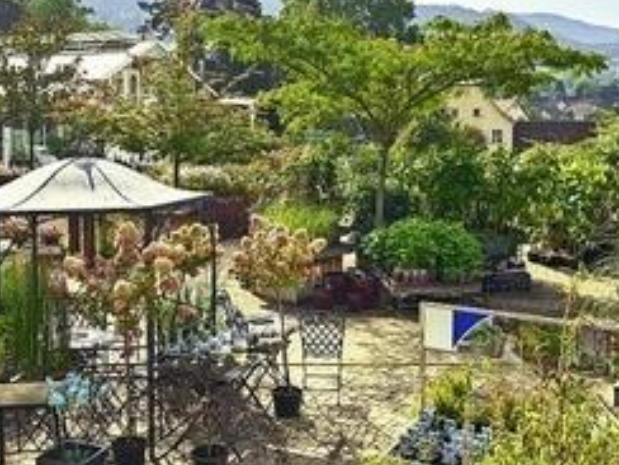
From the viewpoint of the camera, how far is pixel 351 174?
1479 centimetres

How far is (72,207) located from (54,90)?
1615 centimetres

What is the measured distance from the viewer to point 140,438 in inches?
244

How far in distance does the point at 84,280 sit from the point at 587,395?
11.8 ft

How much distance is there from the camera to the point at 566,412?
3670mm

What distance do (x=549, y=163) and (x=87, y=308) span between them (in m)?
8.67

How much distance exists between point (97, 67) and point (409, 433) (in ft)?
72.5

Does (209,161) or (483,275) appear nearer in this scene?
(483,275)

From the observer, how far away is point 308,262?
307 inches

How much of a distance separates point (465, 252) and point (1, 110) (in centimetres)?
1424

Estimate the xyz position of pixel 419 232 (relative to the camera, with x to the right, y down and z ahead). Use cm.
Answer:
(134, -1, 1137)

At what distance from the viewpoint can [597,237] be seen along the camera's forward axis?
13206 millimetres

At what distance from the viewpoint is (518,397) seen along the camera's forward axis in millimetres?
4154

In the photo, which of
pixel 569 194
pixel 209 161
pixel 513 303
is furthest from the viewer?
pixel 209 161

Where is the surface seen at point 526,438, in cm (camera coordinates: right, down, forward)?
(83, 79, 365)

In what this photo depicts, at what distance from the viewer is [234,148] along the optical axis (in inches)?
698

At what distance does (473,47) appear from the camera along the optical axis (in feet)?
42.1

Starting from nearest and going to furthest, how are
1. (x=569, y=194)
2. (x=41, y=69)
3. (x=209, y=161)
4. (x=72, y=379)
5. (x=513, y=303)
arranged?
(x=72, y=379) → (x=513, y=303) → (x=569, y=194) → (x=209, y=161) → (x=41, y=69)

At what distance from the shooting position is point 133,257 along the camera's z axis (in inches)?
242

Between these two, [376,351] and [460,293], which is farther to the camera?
[460,293]

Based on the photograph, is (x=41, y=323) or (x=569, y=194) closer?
(x=41, y=323)

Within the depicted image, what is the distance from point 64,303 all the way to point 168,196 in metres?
1.30

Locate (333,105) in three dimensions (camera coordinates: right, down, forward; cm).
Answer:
(36, -191, 1379)
